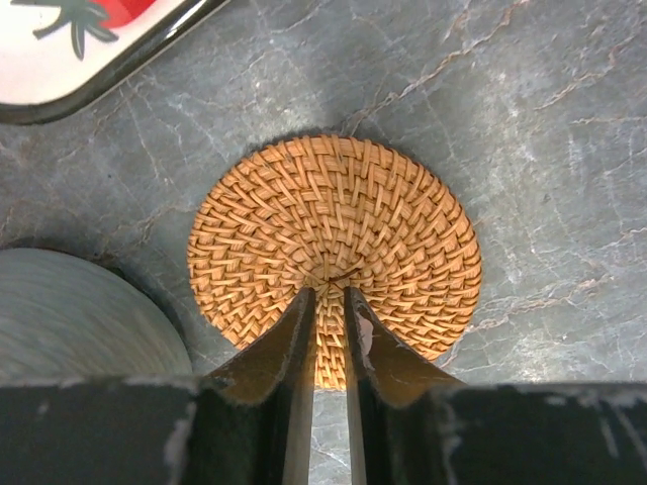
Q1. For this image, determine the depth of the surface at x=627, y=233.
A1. 13.6 cm

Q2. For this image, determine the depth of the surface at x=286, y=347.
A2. 9.3 cm

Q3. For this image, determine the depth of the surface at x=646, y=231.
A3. 13.5 cm

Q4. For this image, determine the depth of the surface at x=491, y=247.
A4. 14.3 cm

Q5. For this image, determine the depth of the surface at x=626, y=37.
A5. 11.3 cm

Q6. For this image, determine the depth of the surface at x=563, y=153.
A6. 12.7 cm

